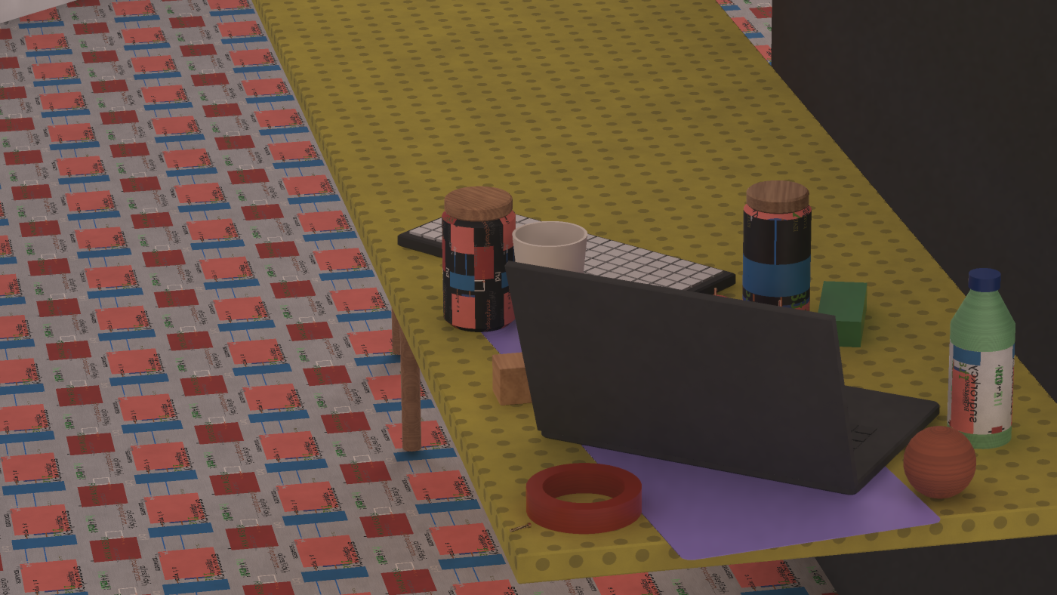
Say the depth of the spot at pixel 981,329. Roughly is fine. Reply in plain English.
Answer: The image puts the spot at pixel 981,329 at a depth of 3.7 m.
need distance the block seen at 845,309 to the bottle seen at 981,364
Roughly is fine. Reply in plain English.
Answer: A straight line from the block seen at 845,309 to the bottle seen at 981,364 would be 0.3 m long.
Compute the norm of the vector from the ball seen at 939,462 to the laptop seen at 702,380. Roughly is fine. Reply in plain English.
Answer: The Euclidean distance from the ball seen at 939,462 to the laptop seen at 702,380 measures 0.2 m.
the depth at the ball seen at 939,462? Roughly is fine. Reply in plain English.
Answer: The ball seen at 939,462 lies at roughly 3.5 m from the camera.
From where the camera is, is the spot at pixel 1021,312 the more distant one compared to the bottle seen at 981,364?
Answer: yes
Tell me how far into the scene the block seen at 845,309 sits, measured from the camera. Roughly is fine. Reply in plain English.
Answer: The range from the camera to the block seen at 845,309 is 4.0 m.
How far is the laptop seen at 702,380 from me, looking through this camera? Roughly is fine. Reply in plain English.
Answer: The range from the camera to the laptop seen at 702,380 is 3.6 m.
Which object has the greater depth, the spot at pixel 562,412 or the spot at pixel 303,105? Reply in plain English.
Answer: Comparing the spot at pixel 562,412 with the spot at pixel 303,105, the object at greater depth is the spot at pixel 303,105.
